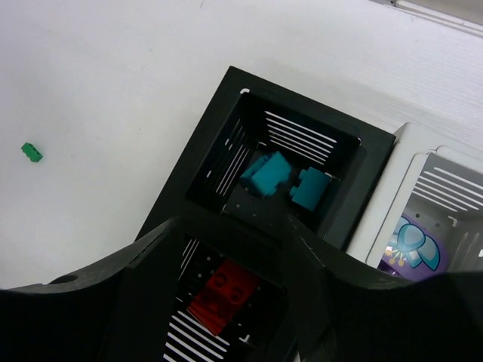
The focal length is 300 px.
Are the gripper fingertips closer than 5.9 centimeters to the red lego? Yes or no? Answer: No.
does the tool need to go right to center on the white container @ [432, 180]
Yes or no? Answer: Yes.
What's the forward offset of the white container from the fingertips along the tool axis? In cm, please. Answer: 4.6 centimeters.
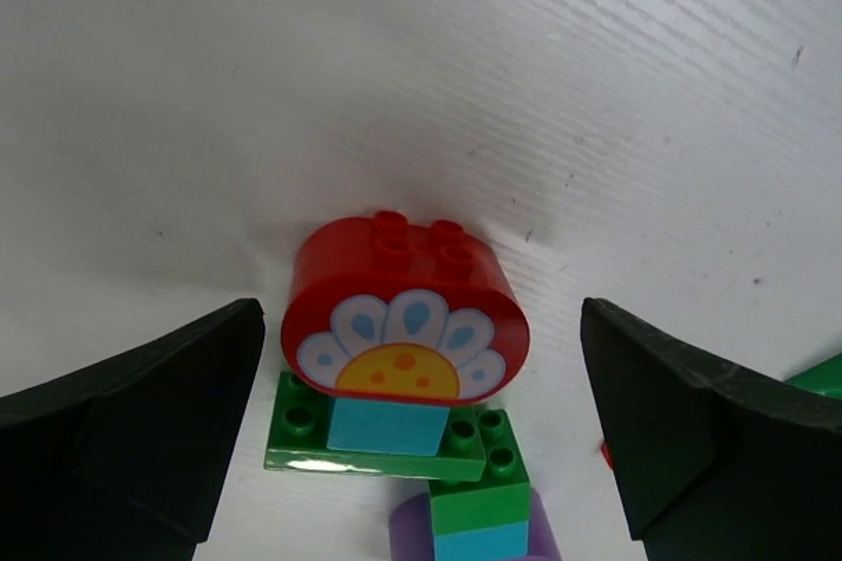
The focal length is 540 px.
Are the gripper fingertips closer than 2 centimeters to the green brick @ [301, 417]? Yes or no? Answer: No.
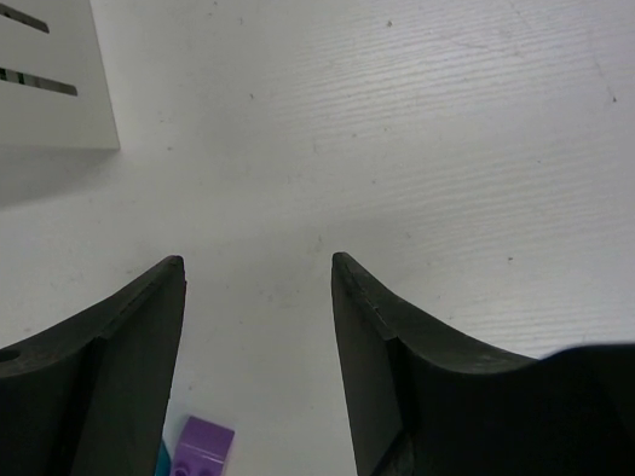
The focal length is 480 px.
Are the gripper fingertips closer than 50 centimeters to the purple brick? Yes or no? Answer: Yes.
